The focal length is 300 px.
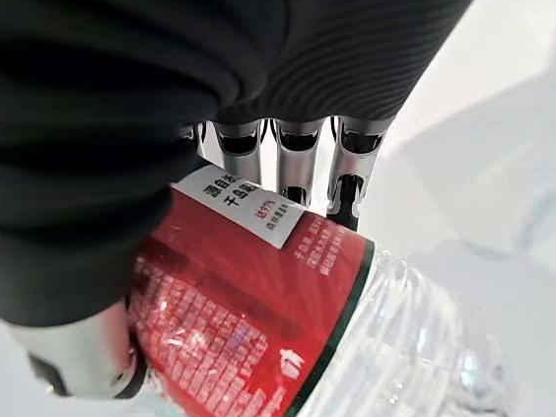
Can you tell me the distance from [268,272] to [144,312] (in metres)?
0.03

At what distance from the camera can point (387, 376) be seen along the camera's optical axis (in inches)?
2.84

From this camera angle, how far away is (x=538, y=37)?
13.5 centimetres

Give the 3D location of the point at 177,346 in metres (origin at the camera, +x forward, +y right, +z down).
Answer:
(0.074, -0.026, 0.035)

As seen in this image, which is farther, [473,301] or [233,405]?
[473,301]

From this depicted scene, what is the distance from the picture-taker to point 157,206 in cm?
6.1

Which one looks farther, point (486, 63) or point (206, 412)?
point (486, 63)

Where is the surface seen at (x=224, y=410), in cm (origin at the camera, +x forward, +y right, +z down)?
(7.2, -1.3, 5.0)

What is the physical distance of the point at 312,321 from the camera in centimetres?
7.4

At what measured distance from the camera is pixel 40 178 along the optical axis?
0.04m

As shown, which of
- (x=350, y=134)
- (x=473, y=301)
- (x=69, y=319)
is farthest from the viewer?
(x=473, y=301)

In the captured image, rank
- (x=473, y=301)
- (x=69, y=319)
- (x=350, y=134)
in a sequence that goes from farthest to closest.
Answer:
(x=473, y=301), (x=350, y=134), (x=69, y=319)

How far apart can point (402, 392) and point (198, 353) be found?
0.05 meters

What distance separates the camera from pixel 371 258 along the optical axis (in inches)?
3.25

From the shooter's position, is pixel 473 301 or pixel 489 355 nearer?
pixel 489 355

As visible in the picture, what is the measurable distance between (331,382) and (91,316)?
57 mm

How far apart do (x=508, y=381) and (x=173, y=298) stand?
94 millimetres

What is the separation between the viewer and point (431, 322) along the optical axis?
0.08 meters

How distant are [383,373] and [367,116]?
0.07 m

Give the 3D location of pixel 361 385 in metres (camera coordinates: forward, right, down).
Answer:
(0.071, 0.020, 0.043)

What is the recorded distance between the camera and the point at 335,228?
0.09m

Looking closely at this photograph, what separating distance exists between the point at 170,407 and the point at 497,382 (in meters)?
0.09

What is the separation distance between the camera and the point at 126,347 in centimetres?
7.6
